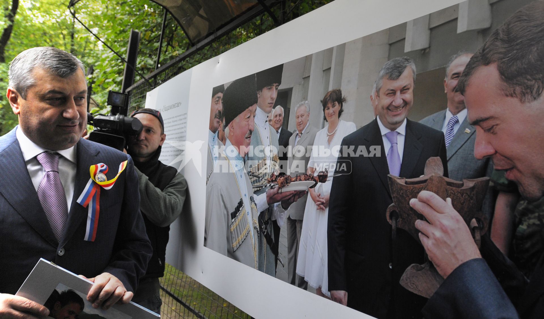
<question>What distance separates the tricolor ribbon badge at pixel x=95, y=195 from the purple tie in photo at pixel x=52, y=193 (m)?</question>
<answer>approximately 0.11 meters</answer>
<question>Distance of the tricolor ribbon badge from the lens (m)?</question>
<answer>approximately 1.60 meters</answer>
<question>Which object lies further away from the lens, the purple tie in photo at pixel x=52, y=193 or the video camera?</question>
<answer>the video camera</answer>
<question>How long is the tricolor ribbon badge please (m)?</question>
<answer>approximately 0.21 meters</answer>
